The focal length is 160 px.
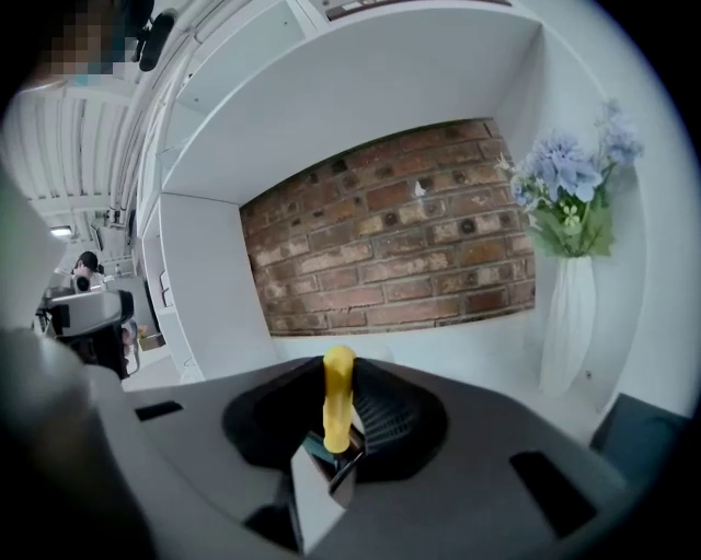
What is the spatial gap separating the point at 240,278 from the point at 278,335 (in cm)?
27.2

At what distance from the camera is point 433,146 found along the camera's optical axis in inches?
11.86

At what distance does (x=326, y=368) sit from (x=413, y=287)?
34.4cm

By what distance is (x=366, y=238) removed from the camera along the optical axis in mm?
406

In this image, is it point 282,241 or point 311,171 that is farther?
point 282,241

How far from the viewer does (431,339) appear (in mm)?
322

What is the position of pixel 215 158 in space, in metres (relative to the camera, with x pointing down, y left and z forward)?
(-0.223, 0.232, 0.219)

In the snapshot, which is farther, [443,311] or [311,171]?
[311,171]

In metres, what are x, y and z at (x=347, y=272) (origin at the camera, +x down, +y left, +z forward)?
(-0.016, -0.018, 0.441)

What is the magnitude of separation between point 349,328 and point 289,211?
39.3 cm

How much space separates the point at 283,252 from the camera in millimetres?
503

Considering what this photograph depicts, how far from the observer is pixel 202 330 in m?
0.292

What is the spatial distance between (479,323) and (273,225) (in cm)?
61.2

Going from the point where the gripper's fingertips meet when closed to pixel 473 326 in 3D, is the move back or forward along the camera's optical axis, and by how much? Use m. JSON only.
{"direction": "forward", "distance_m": 0.177}

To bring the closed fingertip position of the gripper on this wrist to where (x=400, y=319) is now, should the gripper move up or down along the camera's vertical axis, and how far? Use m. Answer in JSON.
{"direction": "down", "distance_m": 0.055}

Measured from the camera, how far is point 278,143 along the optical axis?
0.817 feet

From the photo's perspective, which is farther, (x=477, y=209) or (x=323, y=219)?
(x=323, y=219)

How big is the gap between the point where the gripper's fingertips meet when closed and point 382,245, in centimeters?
33.7

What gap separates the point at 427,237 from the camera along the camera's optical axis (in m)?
0.354

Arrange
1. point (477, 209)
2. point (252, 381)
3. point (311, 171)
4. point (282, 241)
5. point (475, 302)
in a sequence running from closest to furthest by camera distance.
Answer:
point (252, 381) < point (477, 209) < point (475, 302) < point (311, 171) < point (282, 241)

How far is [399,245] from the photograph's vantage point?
0.381m

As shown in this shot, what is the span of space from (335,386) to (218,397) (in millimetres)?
73

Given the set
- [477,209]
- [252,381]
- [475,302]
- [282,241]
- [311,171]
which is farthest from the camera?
[282,241]

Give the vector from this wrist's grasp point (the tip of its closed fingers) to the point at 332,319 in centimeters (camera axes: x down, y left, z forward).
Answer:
(7.0, 1.9, 37.9)

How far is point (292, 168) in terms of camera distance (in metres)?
0.346

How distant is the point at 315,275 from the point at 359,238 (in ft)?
0.538

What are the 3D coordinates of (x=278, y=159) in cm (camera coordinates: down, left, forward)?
(-25.4, 13.2, 29.4)
